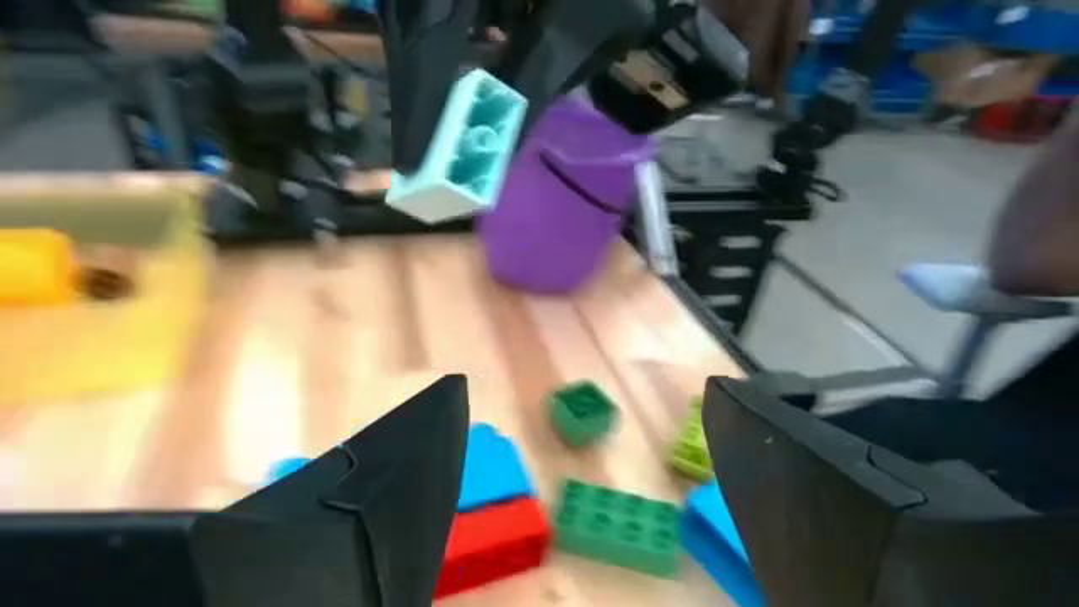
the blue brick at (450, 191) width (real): 2cm
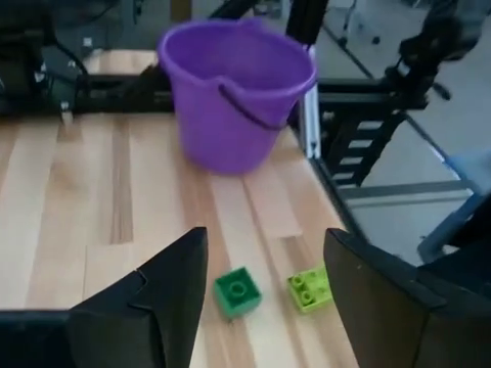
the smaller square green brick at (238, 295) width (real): 4cm
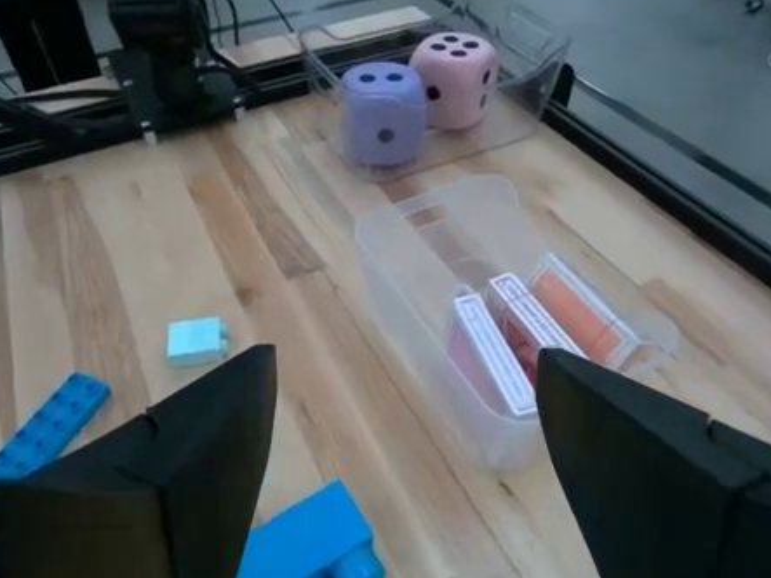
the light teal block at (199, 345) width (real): 4cm
